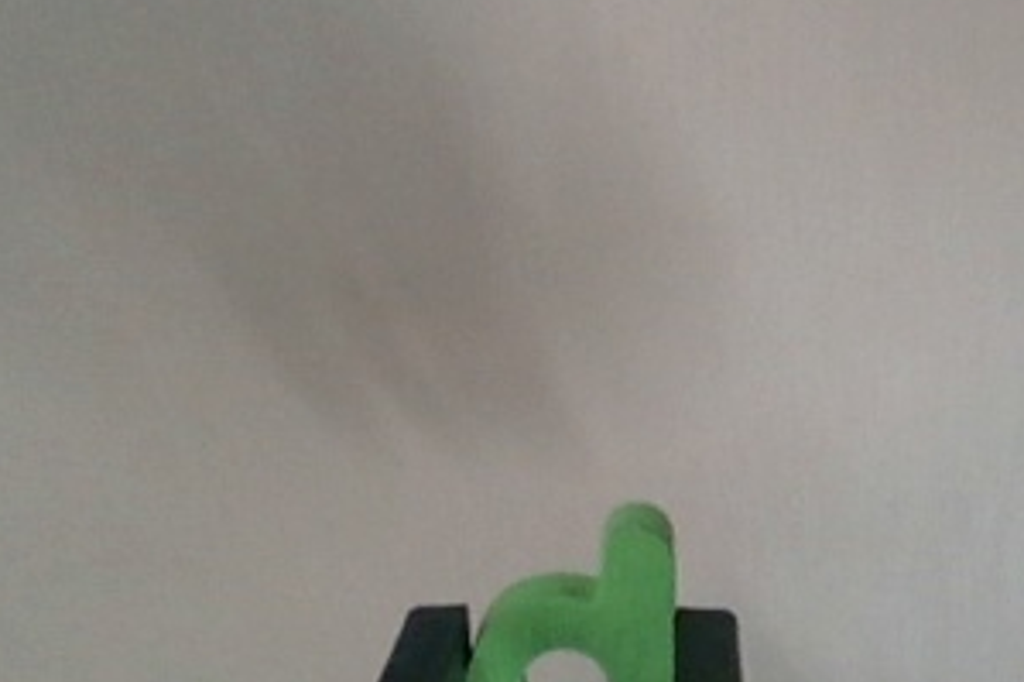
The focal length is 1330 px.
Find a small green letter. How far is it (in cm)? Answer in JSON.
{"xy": [614, 615], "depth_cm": 15.3}
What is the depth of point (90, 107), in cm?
21.3
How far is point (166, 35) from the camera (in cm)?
21.1
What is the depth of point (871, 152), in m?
0.217
